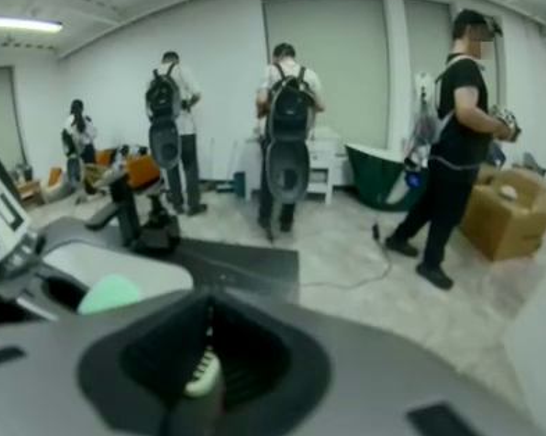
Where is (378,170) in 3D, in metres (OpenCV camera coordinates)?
(1.105, -0.459, 2.127)

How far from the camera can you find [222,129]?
2.715 m

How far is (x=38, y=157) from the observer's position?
2.207 m

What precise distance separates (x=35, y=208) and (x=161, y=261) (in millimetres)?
3832

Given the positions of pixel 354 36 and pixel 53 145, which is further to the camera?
pixel 53 145

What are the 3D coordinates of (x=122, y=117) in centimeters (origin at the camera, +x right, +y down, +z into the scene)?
(-251.0, -172.4, 266.7)

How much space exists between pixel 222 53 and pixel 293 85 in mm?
1804

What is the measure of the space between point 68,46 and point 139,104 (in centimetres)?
216.5

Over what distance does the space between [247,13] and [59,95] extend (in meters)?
4.033

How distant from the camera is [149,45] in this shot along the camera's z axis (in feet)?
6.914

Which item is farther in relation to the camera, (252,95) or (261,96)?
(252,95)

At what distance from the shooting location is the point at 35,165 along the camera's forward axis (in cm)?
219.5

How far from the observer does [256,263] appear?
43.3 centimetres

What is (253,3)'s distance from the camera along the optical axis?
1891mm

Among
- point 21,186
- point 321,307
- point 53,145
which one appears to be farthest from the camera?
point 53,145

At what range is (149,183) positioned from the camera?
2.883m

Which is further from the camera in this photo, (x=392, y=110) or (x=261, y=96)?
(x=392, y=110)

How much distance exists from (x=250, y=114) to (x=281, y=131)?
149.4cm

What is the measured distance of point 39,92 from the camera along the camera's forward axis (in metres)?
1.847

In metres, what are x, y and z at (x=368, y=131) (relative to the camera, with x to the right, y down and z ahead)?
(1.341, -1.111, 2.692)

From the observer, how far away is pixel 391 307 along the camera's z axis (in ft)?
4.186

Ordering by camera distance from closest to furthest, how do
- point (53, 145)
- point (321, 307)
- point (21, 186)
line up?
1. point (321, 307)
2. point (21, 186)
3. point (53, 145)

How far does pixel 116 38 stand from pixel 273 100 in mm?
3375
